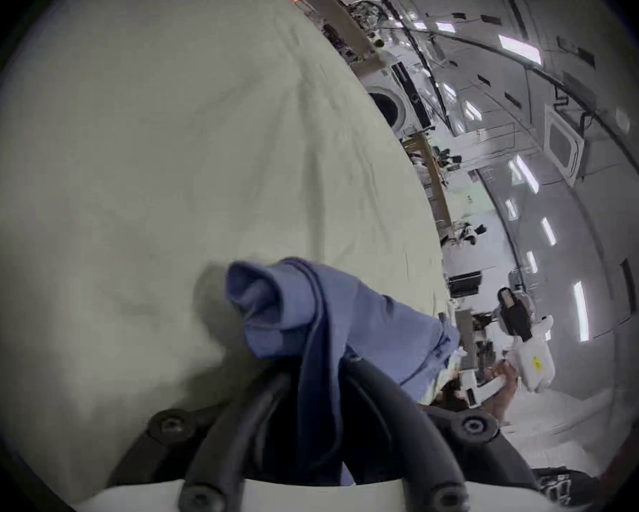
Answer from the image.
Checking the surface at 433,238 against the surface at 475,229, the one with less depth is the surface at 433,238.
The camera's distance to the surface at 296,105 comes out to 169 millimetres.
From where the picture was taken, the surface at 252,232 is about 105 millimetres away.
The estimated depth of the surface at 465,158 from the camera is 5086 millimetres.
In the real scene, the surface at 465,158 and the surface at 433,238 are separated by 6665 millimetres, point to point.
